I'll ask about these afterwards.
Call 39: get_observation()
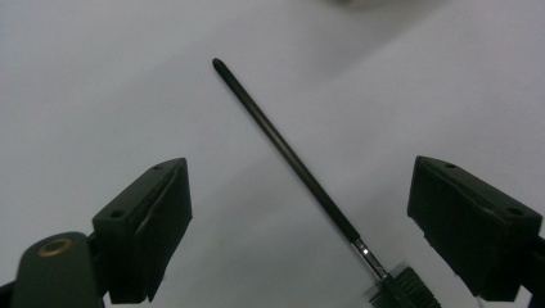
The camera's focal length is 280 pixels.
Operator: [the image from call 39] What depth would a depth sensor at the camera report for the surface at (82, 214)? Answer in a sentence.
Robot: The depth of the surface at (82, 214) is 13.9 centimetres.
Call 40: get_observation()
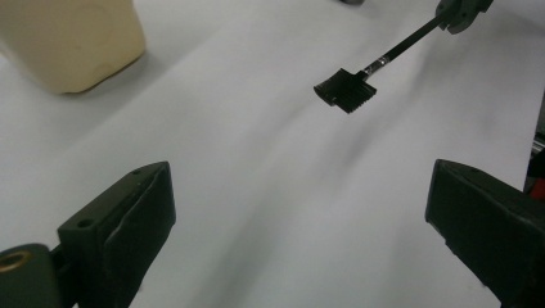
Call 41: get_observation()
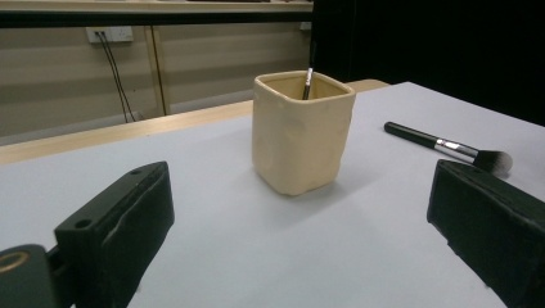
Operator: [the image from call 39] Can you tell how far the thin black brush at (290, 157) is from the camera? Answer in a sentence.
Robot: From where the picture was taken, the thin black brush at (290, 157) is about 14.1 centimetres away.
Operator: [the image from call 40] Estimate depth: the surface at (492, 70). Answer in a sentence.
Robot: From the lens, the surface at (492, 70) is about 26.7 centimetres away.
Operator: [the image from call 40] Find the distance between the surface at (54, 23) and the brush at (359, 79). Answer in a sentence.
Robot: Measured point to point, the surface at (54, 23) and the brush at (359, 79) are 17.4 centimetres apart.
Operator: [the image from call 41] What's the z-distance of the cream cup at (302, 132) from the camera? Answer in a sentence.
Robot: From the lens, the cream cup at (302, 132) is about 24.6 centimetres away.
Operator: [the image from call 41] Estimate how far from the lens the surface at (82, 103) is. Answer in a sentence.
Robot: Looking through the camera, the surface at (82, 103) is about 121.5 centimetres away.
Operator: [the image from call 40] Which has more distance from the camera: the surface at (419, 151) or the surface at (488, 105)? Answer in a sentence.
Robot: Ranking the surface at (488, 105) and the surface at (419, 151) by depth, the farther comes out as the surface at (488, 105).
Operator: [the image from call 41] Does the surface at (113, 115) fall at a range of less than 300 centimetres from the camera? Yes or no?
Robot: yes
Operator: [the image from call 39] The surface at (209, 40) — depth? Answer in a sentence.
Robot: The surface at (209, 40) is at a depth of 15.2 centimetres.
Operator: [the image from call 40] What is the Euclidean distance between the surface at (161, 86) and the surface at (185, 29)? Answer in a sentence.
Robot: Measured point to point, the surface at (161, 86) and the surface at (185, 29) are 7.3 centimetres apart.
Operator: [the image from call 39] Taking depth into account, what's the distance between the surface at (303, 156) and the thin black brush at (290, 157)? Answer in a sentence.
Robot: The segment joining the surface at (303, 156) and the thin black brush at (290, 157) has a length of 0.7 centimetres.
